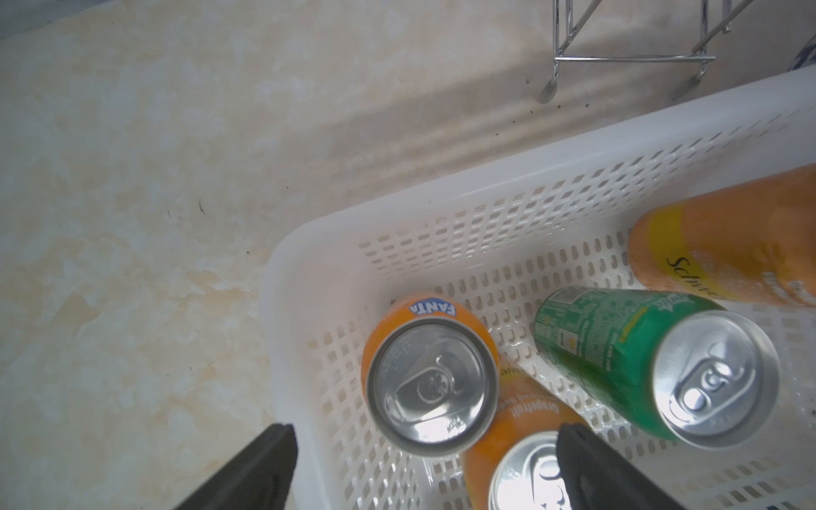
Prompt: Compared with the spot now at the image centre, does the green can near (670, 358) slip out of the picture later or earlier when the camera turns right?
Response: later

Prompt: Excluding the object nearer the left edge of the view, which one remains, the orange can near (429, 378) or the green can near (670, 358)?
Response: the green can

